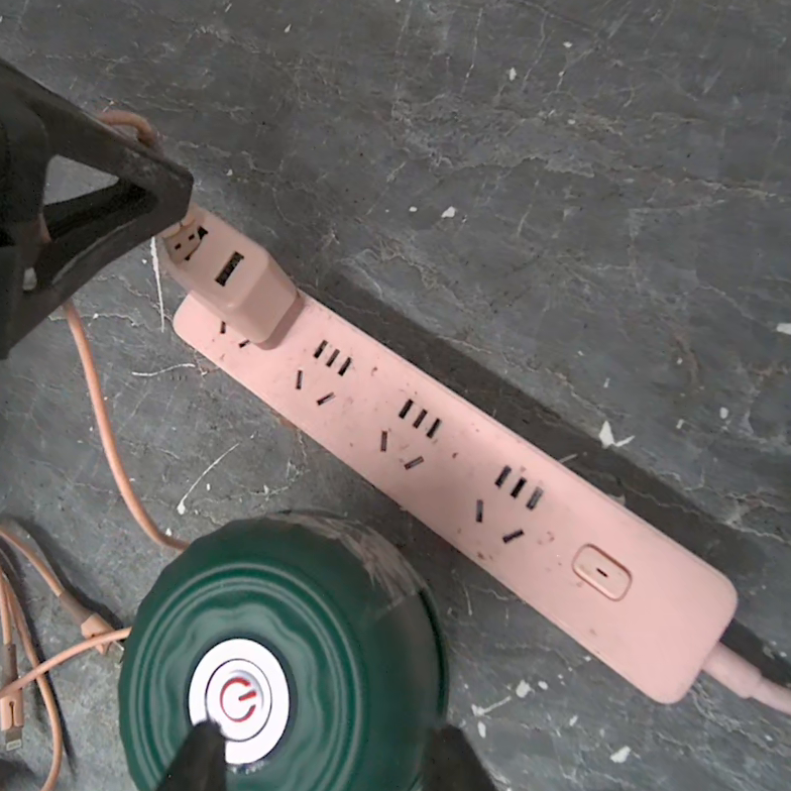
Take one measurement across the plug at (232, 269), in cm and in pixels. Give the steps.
Actual span ≈ 2.7 cm
Edge pixels: (204, 304), (256, 242)
Span in the image = √((256 - 204)² + (304 - 242)²) = 81 px
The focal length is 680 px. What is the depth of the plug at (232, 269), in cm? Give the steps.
Depth = focal length · actual span / span in the image = 680 · 2.7 / 81 = 22.7 cm
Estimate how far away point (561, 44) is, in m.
0.307
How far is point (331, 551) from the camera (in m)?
0.174
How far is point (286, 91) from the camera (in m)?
0.337
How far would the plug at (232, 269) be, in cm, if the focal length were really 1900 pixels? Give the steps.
Depth = focal length · actual span / span in the image = 1900 · 2.7 / 81 = 63.3 cm
